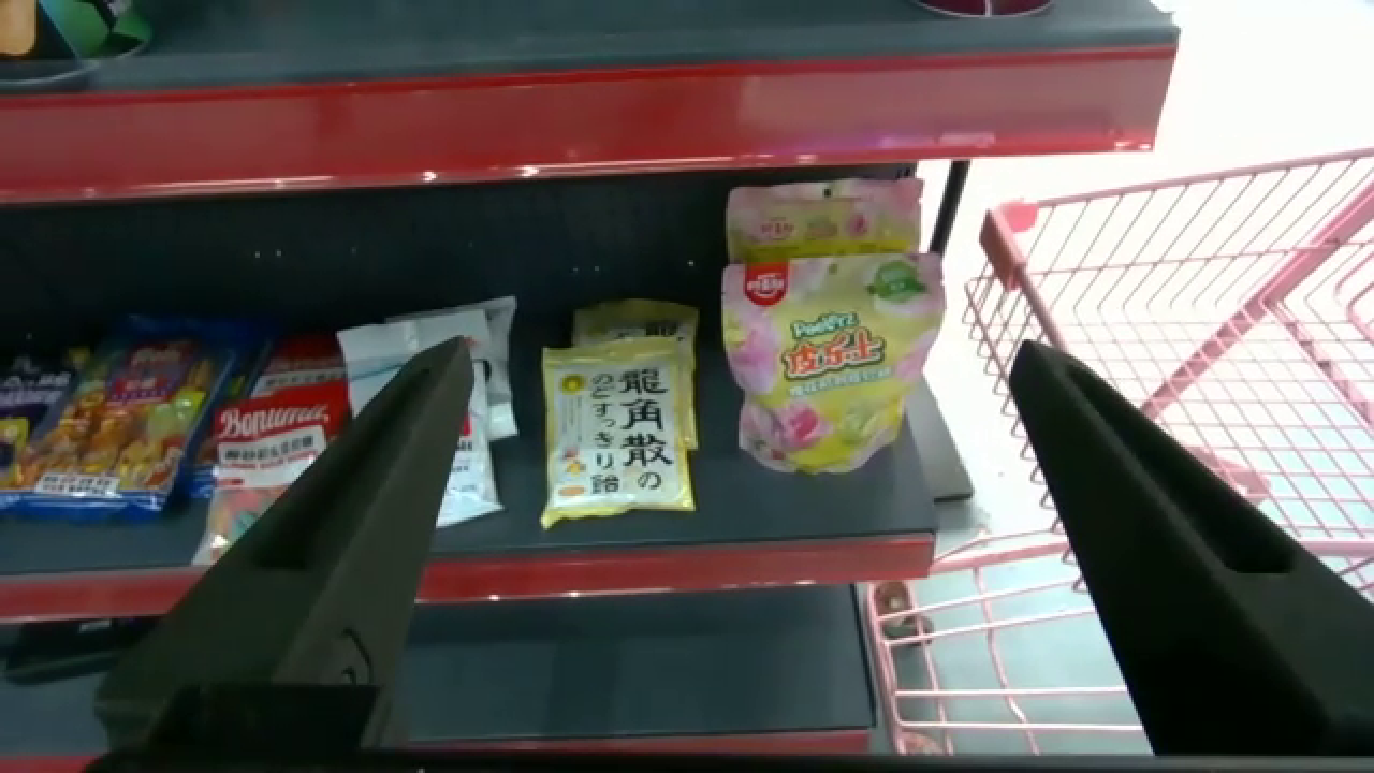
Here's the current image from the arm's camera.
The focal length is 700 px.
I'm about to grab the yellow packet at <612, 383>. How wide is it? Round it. Just about 12 cm.
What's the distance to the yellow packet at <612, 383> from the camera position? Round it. I'd estimate 67 cm.
